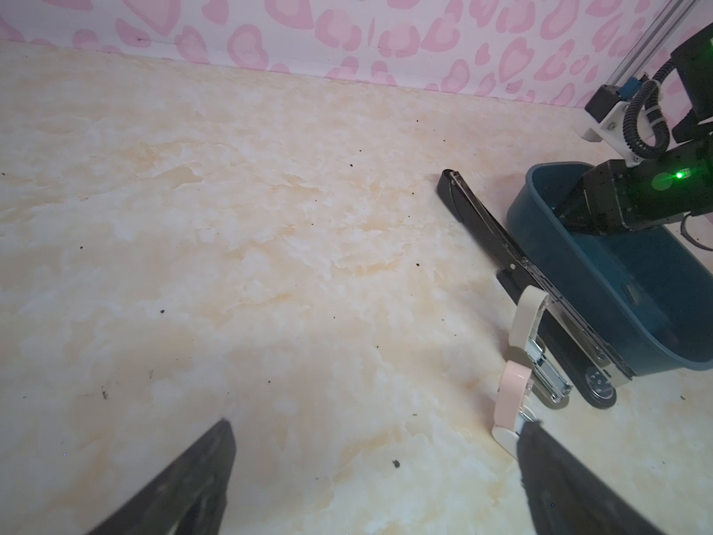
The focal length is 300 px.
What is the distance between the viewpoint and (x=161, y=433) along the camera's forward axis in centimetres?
20.3

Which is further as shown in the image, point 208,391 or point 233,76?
point 233,76

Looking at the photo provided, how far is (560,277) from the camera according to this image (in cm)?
30.9

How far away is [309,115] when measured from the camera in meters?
0.424

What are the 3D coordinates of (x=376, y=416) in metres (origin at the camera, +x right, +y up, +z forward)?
(0.016, -0.108, 0.231)

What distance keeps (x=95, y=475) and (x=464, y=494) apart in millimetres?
238

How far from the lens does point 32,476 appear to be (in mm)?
182

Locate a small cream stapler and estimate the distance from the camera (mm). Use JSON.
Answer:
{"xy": [527, 319], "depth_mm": 243}

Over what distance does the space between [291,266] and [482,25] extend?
536mm

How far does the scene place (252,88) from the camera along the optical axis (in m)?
0.432

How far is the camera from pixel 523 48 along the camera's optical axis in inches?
22.06

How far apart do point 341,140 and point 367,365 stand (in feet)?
0.943

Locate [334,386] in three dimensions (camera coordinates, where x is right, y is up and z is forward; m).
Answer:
(-0.017, -0.087, 0.238)

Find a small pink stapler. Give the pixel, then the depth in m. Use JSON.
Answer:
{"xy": [512, 393], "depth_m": 0.202}

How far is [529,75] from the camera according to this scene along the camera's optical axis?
0.605m

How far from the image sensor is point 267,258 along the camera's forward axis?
0.944 feet

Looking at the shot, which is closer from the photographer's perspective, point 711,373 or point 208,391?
point 208,391

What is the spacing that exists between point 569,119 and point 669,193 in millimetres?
466

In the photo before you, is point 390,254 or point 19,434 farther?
point 390,254
